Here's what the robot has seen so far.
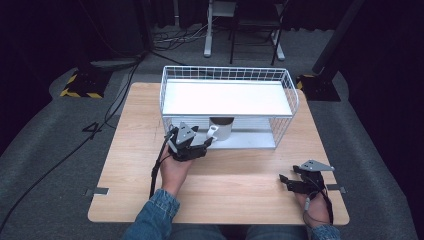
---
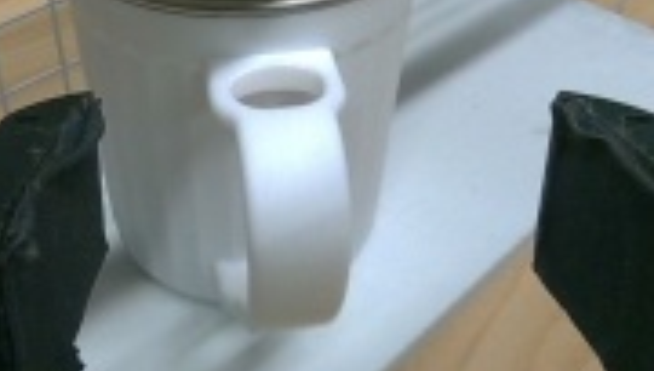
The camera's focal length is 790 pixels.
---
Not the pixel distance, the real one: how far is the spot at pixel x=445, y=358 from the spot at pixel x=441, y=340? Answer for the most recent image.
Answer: about 7 mm
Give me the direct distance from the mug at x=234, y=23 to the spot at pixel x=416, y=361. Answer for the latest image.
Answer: about 124 mm
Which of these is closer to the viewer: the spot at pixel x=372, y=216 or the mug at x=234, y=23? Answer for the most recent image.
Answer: the mug at x=234, y=23
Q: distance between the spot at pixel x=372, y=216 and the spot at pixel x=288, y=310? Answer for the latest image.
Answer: about 87 mm
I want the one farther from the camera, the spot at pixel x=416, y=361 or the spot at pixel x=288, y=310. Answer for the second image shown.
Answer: the spot at pixel x=416, y=361
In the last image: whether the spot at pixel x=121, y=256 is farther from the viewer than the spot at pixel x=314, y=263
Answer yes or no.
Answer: yes
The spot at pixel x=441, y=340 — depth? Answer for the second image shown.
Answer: about 241 mm
